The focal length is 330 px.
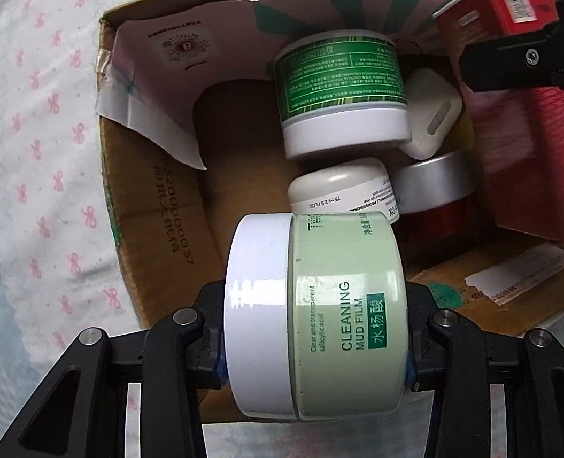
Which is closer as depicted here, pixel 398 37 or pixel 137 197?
pixel 137 197

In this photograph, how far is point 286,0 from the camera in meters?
0.113

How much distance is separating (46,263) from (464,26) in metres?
0.307

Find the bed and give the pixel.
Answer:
[22, 112]

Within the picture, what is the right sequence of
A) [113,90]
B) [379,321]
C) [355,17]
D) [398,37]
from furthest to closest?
[398,37] > [355,17] > [113,90] > [379,321]

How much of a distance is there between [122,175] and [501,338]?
13.6 cm

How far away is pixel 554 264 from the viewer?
136 mm

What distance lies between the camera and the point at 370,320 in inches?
2.81

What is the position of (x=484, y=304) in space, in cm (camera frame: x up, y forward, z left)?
(-4.1, 13.6, -9.6)

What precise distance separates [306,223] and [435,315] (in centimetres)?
4.4

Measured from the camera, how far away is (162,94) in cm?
14.8

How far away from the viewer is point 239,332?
0.075 metres

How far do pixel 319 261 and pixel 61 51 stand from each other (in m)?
0.262

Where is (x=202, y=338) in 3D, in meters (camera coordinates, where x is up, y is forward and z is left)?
(-0.029, 0.082, 0.021)

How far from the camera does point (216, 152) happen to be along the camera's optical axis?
195 mm

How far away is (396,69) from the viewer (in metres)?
0.142

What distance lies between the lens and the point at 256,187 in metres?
0.198

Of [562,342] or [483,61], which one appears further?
[562,342]
